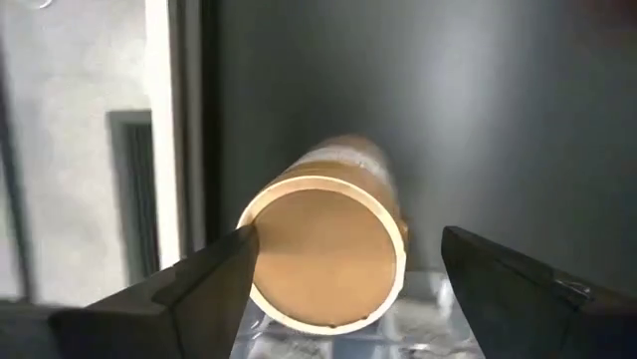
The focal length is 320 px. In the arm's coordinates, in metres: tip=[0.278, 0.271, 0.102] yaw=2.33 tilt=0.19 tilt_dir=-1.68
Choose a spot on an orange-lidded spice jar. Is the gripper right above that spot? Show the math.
Orange-lidded spice jar: pixel (328, 248)
Spot straight below the gripper: (351, 238)
Error right in the image ≈ -0.006 m
Error up in the image ≈ -0.001 m
Image right, in the arm's axes = (cos(yaw), sin(yaw)) = (cos(2.33), sin(2.33)) = (-0.688, 0.725)
Image up, in the arm's axes = (-sin(yaw), cos(yaw)) = (-0.725, -0.688)
Move = error right × image right + error up × image up = -0.006 × (-0.688, 0.725) + (-0.001) × (-0.725, -0.688) = (0.005, -0.004) m
New position = tip + move = (0.278, 0.271) + (0.005, -0.004) = (0.283, 0.267) m
Distance to move = √(0.005² + (-0.004)²) = 0.006 m
Lined up (within 0.02 m)? 0.006 < 0.02, so yes
